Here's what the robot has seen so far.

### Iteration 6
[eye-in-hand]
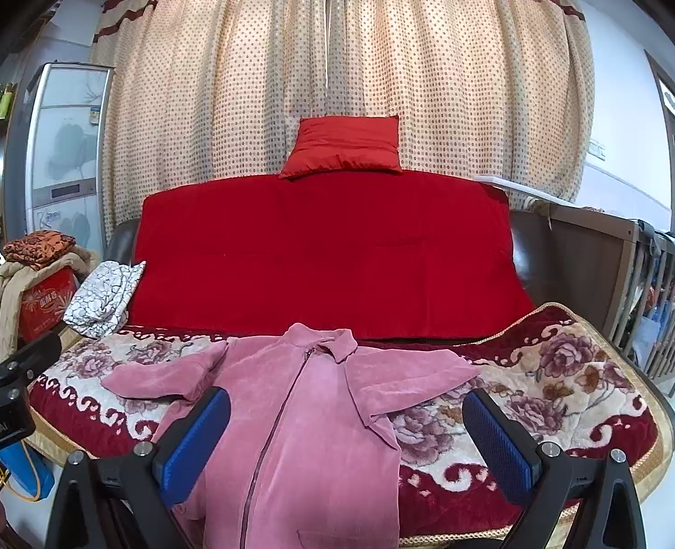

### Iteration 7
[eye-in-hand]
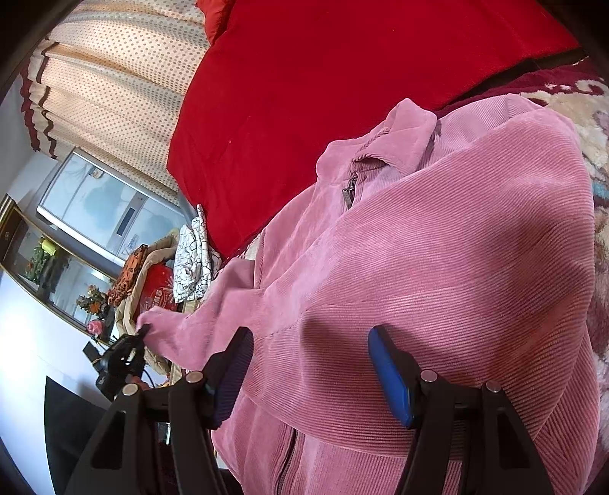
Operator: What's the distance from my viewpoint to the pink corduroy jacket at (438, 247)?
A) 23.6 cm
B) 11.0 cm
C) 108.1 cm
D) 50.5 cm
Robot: B
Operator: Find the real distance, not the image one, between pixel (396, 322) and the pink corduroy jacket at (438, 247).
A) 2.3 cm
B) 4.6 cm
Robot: B
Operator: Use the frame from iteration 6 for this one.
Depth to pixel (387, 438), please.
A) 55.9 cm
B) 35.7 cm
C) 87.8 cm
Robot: B
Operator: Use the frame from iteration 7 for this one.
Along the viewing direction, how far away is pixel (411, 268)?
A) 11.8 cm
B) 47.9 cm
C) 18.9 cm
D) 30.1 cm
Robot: A
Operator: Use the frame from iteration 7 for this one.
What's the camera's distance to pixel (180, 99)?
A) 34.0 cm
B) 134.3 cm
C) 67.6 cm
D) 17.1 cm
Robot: C
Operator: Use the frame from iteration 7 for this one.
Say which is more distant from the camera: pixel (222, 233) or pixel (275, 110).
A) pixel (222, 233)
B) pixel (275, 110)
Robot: A
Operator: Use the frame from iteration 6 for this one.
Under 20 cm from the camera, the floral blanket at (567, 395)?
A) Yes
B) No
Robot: B
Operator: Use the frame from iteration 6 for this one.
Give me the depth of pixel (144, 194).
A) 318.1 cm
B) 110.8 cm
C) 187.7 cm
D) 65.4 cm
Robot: B
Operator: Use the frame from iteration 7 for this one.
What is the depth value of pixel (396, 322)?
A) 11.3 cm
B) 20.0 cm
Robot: A
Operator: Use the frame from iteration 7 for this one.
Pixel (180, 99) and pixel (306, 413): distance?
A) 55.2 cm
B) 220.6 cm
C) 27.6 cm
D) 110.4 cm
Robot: D
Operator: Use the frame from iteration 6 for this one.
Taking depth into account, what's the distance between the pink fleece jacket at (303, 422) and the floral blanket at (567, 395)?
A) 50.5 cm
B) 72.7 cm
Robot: A
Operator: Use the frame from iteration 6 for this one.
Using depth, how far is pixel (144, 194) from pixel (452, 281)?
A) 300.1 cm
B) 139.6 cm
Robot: B
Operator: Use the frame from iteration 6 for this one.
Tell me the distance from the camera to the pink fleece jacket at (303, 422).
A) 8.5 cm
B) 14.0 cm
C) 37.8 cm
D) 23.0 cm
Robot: C
